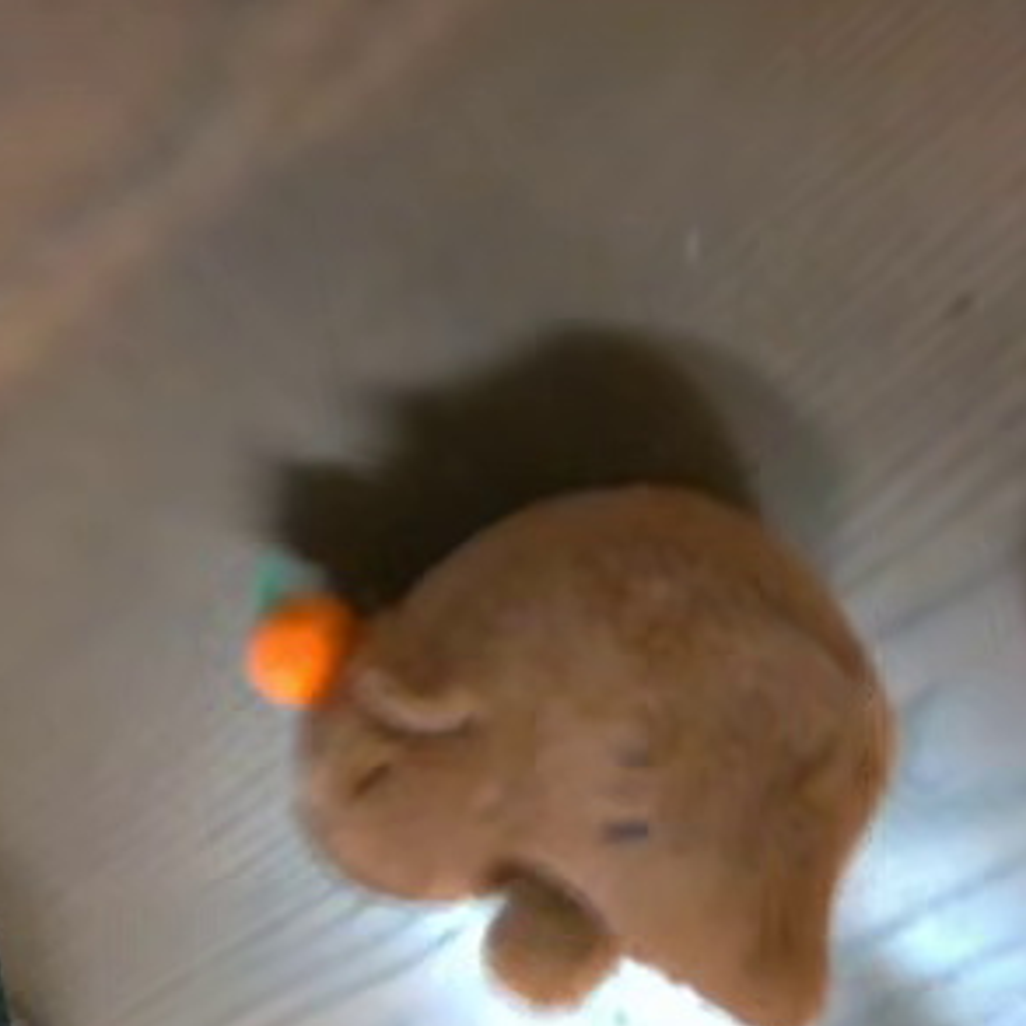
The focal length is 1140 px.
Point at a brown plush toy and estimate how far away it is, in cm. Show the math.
Pixel: (600, 719)
Opposite edges: (308, 716), (885, 779)
Size in pixels = √((885 - 308)² + (779 - 716)²) = 580 px
True size ≈ 10.8 cm
Distance = focal length · true size / size in pixels = 1140 · 10.8 / 580 = 21.2 cm
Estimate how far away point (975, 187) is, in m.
0.236
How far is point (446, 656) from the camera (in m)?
0.203
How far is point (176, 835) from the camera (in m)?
0.280
